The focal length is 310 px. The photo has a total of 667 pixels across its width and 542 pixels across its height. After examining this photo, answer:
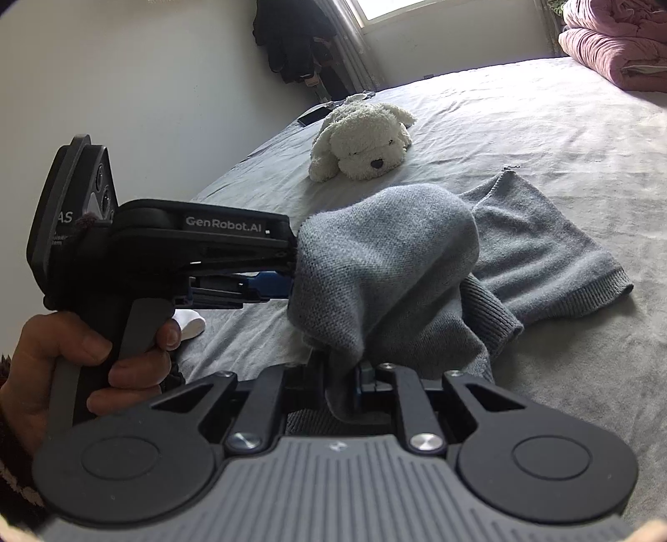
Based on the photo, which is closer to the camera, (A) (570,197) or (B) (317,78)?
(A) (570,197)

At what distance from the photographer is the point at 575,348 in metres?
0.145

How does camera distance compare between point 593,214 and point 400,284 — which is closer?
point 400,284

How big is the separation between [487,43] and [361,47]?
0.993 m

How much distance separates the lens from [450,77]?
103.7cm

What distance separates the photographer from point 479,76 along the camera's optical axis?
0.875 metres

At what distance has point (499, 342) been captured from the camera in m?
0.162

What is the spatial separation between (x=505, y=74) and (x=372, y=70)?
1.662m

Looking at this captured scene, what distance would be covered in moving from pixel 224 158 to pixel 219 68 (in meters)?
0.715

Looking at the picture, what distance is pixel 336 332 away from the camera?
0.114 meters

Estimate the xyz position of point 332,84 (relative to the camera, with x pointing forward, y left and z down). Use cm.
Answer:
(229.9, 2.8, -164.6)

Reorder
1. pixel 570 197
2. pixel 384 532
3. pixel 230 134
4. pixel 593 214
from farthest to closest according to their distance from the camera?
pixel 230 134 → pixel 570 197 → pixel 593 214 → pixel 384 532

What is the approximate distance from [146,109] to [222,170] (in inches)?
27.03

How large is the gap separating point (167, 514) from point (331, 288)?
0.092 meters

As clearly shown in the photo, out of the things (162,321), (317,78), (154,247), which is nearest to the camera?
(154,247)

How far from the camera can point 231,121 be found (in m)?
1.897

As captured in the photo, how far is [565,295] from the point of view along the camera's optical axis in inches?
6.50

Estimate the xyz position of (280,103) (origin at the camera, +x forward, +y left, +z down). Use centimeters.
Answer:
(220.9, 44.2, -140.7)

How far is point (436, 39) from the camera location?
1.758m

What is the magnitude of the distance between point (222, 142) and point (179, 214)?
2090mm

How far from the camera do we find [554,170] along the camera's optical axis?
11.52 inches

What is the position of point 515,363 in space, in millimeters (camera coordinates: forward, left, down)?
(163, -111, 53)

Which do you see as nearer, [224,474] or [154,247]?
[224,474]
